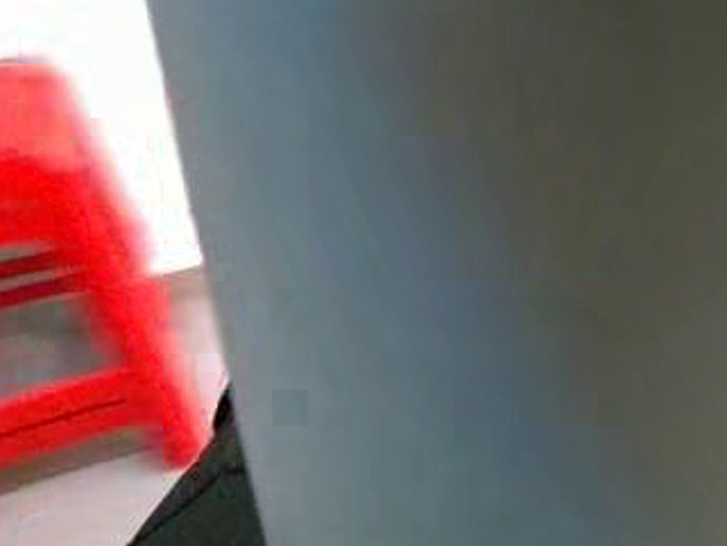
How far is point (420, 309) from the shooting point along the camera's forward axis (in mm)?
46

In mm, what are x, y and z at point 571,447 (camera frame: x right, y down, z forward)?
(11, 9, 48)

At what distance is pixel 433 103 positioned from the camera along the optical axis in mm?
40

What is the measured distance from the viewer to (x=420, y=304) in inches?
1.80

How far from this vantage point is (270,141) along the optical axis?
4.5cm

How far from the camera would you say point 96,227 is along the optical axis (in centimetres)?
96.1

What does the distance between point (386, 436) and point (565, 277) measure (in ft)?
0.049

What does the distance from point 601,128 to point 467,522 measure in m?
0.026

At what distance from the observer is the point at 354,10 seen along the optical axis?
39 mm

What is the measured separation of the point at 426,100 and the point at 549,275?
10 mm

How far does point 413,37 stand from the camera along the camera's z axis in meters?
0.039

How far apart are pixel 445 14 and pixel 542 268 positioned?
13mm

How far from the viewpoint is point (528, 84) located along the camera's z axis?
0.038 m

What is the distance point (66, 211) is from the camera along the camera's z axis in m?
0.943

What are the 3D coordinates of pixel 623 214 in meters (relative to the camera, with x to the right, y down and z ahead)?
(0.012, -0.003, 0.040)

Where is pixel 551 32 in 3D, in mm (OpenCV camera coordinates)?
(8, -10, 37)
